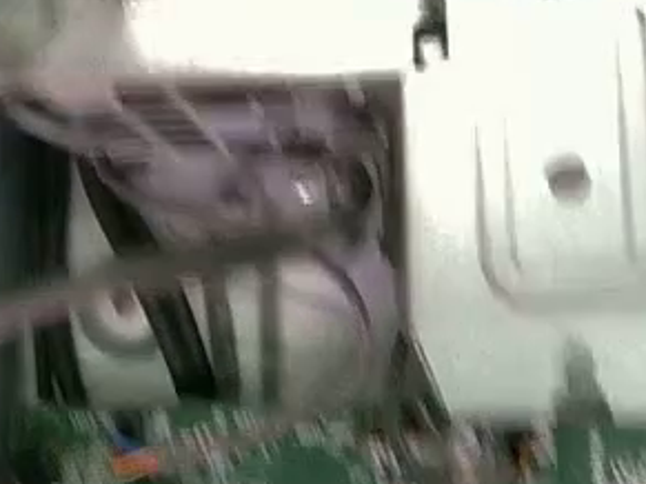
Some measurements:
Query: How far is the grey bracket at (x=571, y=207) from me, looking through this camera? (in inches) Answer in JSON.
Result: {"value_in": 4.8}
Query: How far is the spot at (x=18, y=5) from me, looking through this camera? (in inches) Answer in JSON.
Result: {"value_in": 4.1}
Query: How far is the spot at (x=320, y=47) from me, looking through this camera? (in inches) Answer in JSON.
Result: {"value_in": 4.9}
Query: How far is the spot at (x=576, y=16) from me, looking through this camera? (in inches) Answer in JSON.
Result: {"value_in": 4.8}
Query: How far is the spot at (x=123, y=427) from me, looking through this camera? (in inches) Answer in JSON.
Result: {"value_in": 8.0}
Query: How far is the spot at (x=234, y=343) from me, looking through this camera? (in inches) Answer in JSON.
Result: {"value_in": 8.6}
